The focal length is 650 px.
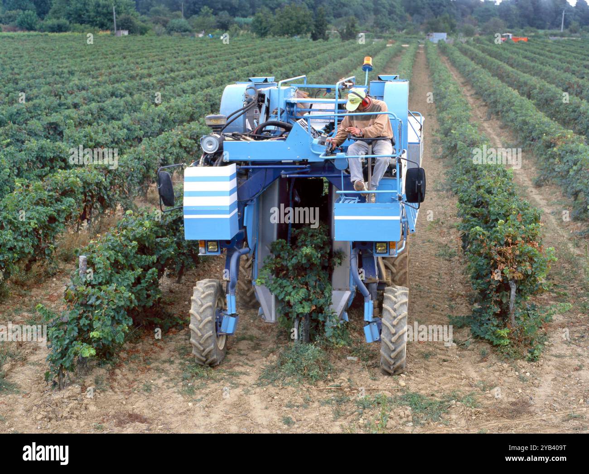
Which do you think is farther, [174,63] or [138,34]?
[138,34]

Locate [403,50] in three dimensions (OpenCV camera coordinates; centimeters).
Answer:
(1099, -1891, 6606)

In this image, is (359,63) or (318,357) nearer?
(318,357)

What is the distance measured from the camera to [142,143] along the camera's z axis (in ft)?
48.5

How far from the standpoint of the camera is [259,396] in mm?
6629

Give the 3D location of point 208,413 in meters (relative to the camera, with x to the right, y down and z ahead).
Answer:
(-0.83, 1.70, 6.28)

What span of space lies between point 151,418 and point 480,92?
94.5 feet

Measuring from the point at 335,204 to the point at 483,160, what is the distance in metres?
7.85

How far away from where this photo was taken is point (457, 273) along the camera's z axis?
33.9 ft

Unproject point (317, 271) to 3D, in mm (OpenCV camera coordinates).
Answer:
(265, 386, 7418)

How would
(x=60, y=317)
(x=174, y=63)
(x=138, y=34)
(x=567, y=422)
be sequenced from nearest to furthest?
1. (x=567, y=422)
2. (x=60, y=317)
3. (x=174, y=63)
4. (x=138, y=34)

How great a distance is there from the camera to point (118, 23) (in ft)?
260

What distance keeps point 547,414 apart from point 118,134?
1290 cm

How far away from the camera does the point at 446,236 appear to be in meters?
12.3

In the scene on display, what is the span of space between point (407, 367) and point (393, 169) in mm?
2201

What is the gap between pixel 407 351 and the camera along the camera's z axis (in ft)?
25.3

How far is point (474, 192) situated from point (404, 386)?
4511 mm

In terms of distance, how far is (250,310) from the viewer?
9.00m

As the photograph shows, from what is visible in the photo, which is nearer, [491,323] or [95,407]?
[95,407]

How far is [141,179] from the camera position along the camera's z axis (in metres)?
13.3

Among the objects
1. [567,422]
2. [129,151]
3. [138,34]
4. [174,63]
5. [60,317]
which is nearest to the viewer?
[567,422]

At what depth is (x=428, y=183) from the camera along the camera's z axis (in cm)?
1628
